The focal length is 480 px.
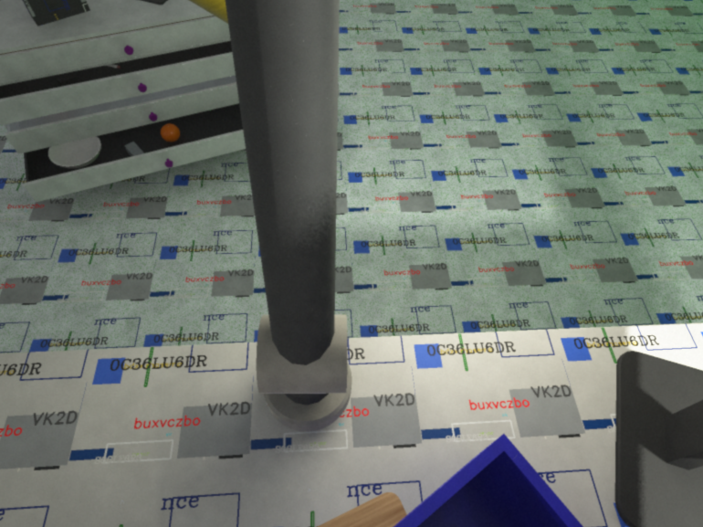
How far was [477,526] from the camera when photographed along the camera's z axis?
52.4 cm

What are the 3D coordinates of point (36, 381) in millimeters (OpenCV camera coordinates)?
(-386, 144, 595)

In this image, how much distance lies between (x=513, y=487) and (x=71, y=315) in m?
1.448

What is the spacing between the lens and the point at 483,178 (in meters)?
1.877

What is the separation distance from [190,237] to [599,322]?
139.7 centimetres

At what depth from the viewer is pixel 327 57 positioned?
0.888ft

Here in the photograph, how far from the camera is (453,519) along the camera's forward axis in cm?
52.7

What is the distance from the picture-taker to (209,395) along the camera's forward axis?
59.3 centimetres

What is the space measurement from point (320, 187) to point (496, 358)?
0.411 m

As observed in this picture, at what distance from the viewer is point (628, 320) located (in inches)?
61.49

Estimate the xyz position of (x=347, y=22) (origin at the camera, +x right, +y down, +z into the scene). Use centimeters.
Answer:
(-2.1, -121.7, 242.1)

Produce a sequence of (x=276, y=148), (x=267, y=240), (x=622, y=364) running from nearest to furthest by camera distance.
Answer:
(x=276, y=148) → (x=267, y=240) → (x=622, y=364)

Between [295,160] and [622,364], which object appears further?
[622,364]

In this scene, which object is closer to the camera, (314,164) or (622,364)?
(314,164)

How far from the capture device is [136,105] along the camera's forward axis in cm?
160.4

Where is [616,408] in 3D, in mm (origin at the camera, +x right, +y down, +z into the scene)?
(332, 181, 599)

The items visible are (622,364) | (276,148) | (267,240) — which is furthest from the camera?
(622,364)

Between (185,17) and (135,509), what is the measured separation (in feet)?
4.880

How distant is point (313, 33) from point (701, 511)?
2.088ft

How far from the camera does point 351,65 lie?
7.324 ft

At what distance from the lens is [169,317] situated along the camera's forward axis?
1.507 meters

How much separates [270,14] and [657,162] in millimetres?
2179
